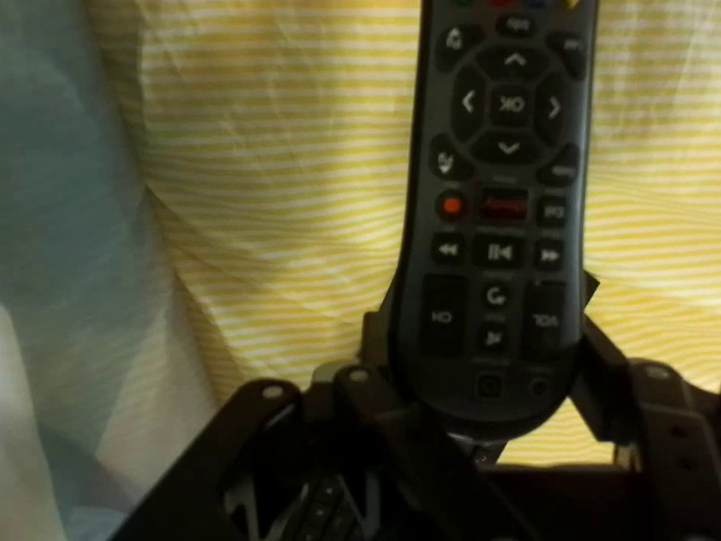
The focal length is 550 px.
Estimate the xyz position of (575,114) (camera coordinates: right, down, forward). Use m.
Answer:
(0.052, -0.038, 0.133)

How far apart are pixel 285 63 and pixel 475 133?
0.604 feet

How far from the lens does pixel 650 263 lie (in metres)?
0.364

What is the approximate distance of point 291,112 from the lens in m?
0.299

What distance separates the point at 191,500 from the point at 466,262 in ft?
0.267

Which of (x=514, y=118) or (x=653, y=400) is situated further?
(x=514, y=118)

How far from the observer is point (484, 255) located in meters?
0.136

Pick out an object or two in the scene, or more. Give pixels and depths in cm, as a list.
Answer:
- yellow-striped sheet [719, 187]: 34.3 cm

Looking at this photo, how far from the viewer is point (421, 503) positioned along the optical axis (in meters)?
0.080

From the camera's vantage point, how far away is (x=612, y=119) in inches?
12.55

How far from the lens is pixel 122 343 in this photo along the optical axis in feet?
1.097

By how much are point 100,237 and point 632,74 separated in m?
0.311

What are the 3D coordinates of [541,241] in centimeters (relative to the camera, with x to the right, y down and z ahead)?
(4.5, -0.7, 13.4)

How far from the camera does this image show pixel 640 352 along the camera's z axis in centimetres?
39.7

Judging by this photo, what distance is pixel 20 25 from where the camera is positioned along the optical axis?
25.9cm

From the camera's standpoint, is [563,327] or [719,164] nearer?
[563,327]

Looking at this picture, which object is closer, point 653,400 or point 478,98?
point 653,400
